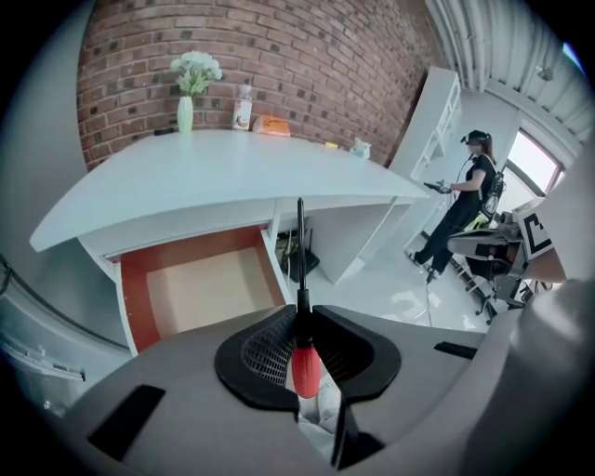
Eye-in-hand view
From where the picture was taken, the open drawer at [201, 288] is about 256 mm away.
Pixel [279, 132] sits 523 mm from the camera.
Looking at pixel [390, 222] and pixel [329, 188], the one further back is pixel [390, 222].
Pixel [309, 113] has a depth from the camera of 600 mm.
